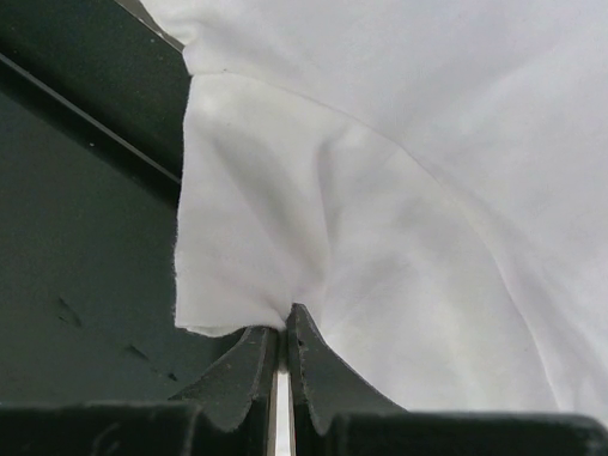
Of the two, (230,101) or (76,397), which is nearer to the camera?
(230,101)

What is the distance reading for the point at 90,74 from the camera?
141 mm

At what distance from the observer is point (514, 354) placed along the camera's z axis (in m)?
0.181

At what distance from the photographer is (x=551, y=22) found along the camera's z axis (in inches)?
5.42

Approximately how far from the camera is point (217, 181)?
14.4 centimetres

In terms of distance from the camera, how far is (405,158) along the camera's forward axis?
153mm

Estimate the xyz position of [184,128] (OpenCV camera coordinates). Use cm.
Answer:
(-3.6, -3.0, 14.1)

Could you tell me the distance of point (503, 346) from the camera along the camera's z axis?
179 mm

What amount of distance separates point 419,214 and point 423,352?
6.0 cm

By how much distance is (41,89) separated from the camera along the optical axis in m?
0.142

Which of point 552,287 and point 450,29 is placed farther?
point 552,287

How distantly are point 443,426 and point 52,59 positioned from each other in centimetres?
15.0

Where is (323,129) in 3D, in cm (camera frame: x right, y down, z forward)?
(0.6, -3.0, 14.8)

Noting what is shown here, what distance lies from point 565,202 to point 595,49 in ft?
0.160

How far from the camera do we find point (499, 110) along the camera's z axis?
0.148m

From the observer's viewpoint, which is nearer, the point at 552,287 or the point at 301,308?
the point at 301,308

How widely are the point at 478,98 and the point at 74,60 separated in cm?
12.2

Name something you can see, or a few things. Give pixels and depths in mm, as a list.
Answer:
- white cloth [429,139]: 151 mm
